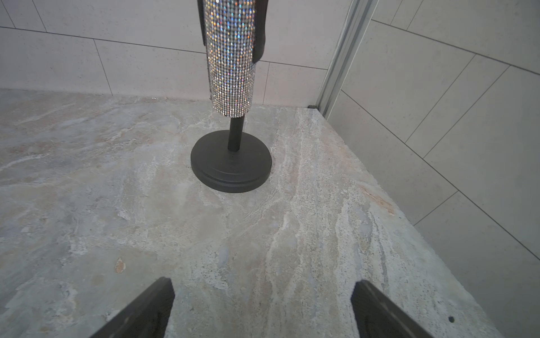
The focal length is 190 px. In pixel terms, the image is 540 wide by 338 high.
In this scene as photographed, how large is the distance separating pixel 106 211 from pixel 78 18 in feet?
0.937

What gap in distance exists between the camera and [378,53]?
353 mm

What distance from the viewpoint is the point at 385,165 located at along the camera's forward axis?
0.347 metres

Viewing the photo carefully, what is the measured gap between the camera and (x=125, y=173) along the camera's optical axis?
23.6 centimetres

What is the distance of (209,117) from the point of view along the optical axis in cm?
35.8

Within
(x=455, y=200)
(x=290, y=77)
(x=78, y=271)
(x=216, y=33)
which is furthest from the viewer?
(x=290, y=77)

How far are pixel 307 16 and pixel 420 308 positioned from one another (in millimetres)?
441

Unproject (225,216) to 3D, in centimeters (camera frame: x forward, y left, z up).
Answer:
(21.9, 4.3, -4.1)

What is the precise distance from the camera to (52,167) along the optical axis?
227 mm

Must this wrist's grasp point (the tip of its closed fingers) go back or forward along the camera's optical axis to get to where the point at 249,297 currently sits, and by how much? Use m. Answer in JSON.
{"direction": "forward", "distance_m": 0.073}

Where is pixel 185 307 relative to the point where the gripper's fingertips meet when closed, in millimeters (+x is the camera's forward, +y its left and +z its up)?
(60, 63, -48)

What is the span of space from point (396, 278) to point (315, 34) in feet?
1.342

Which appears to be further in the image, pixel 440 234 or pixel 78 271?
pixel 440 234

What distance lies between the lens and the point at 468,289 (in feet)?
0.787

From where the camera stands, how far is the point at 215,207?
225 mm

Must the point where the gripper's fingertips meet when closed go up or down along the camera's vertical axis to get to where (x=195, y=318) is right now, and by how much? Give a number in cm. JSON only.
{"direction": "down", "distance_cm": 5.4}

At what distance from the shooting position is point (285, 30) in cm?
36.0

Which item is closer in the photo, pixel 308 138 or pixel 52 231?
pixel 52 231

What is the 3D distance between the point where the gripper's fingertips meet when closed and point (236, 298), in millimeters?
88

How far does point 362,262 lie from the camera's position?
0.207 m

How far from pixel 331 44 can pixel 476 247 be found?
39.7 cm

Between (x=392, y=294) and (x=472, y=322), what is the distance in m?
0.076

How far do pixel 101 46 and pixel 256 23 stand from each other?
31.8cm

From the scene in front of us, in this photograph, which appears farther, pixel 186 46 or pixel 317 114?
pixel 317 114

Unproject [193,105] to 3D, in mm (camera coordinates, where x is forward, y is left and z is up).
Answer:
(379, 138, 134)

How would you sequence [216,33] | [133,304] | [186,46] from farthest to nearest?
[186,46] → [216,33] → [133,304]

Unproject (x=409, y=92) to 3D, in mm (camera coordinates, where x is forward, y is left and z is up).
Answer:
(302, -236, 127)
